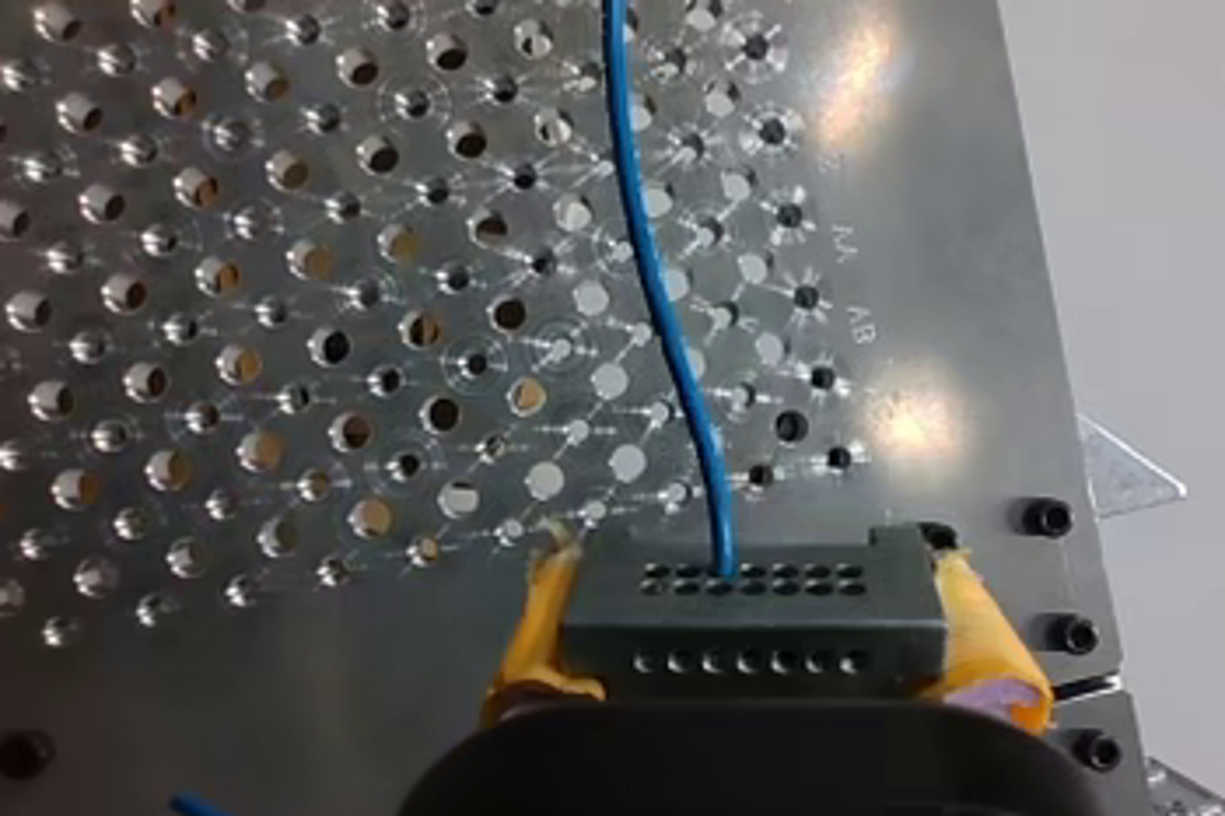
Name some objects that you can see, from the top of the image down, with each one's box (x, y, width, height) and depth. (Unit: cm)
black screw: [1018, 497, 56, 42], 26.1 cm
black screw: [1046, 613, 53, 42], 26.4 cm
black screw: [1071, 728, 53, 46], 26.2 cm

